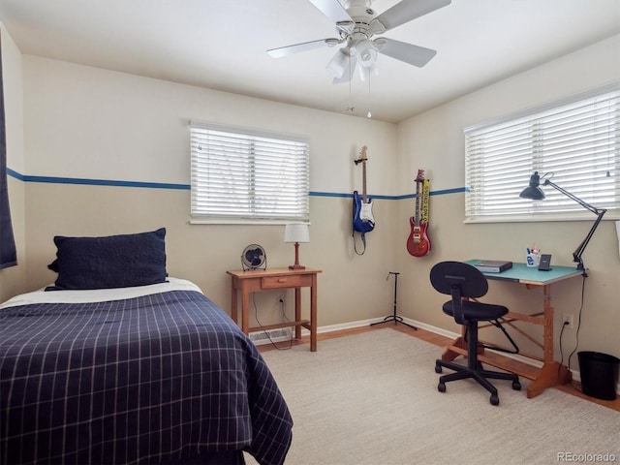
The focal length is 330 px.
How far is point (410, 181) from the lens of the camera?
3871 millimetres

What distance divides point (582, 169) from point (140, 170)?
3.50 m

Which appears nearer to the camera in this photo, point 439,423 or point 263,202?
point 439,423

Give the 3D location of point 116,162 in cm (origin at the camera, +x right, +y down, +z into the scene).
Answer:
(-161, -59, 273)

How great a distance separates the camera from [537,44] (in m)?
2.32

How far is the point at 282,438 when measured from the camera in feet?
4.16

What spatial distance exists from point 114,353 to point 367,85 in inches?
112

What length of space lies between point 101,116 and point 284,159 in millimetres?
1626

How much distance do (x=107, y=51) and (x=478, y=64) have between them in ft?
9.41

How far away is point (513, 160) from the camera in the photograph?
2877mm

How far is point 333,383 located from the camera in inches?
92.4

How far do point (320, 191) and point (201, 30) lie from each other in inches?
73.3

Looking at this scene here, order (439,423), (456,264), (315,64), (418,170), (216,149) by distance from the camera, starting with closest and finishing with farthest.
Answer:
(439,423) → (456,264) → (315,64) → (216,149) → (418,170)

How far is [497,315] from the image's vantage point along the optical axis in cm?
219

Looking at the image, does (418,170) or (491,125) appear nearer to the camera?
(491,125)

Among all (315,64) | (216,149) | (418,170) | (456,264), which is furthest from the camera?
(418,170)

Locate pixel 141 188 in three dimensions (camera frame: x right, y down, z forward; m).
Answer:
(-1.45, -0.38, 2.81)

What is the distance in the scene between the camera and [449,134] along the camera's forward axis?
340 cm

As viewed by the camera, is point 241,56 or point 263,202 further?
point 263,202

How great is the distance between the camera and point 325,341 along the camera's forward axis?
129 inches

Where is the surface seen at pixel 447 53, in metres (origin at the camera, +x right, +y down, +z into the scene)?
(1.03, -1.34, 2.46)

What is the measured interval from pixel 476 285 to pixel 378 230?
1851 millimetres

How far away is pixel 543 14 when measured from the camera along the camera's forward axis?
1.99m
